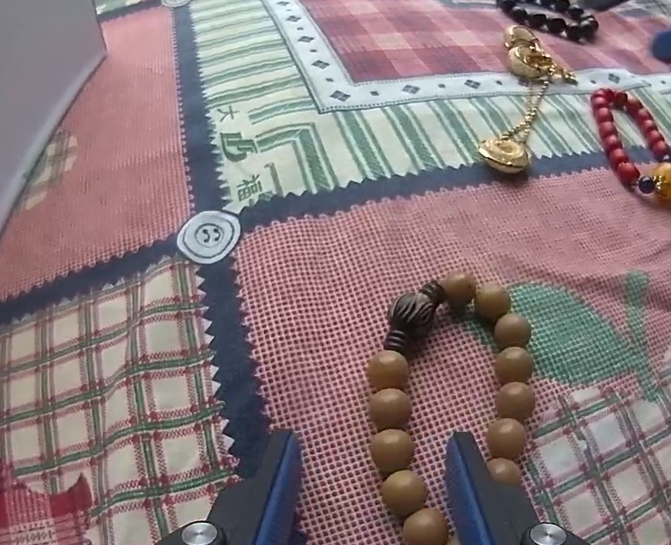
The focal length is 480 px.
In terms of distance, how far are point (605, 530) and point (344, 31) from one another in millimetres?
272

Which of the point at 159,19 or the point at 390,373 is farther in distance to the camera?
the point at 159,19

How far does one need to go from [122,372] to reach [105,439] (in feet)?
0.073

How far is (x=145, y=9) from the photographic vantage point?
0.959 feet

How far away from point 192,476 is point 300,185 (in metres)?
0.111

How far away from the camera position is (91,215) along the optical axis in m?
0.175

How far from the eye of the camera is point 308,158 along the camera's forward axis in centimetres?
18.8

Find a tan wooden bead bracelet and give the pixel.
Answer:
[496, 353]

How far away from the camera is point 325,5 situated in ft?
0.922

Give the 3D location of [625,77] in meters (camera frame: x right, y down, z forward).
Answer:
(0.174, -0.127, 0.237)

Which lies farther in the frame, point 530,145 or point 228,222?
point 530,145

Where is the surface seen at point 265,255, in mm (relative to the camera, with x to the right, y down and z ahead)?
(-24, -6, 159)

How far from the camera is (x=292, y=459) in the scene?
0.104 metres

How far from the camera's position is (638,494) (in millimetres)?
110

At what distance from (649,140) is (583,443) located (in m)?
0.171

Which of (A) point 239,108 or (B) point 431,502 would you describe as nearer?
(B) point 431,502

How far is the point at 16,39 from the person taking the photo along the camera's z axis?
6.46 inches

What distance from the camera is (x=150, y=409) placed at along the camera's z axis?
0.128 meters
